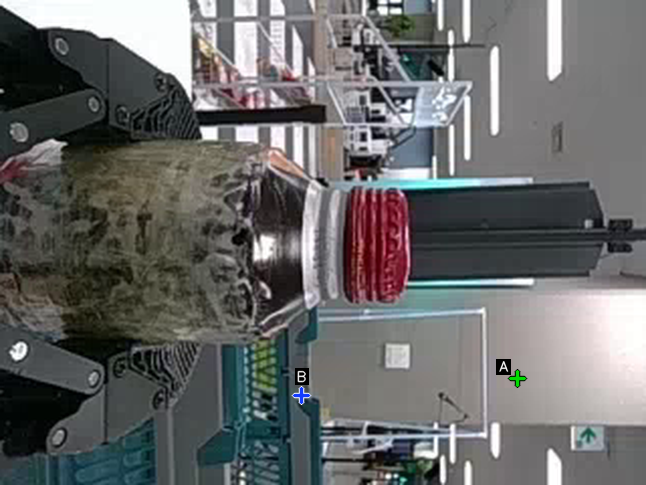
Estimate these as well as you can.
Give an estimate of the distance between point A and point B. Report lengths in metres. 1.94 meters or so.
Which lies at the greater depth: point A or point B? Point A is deeper.
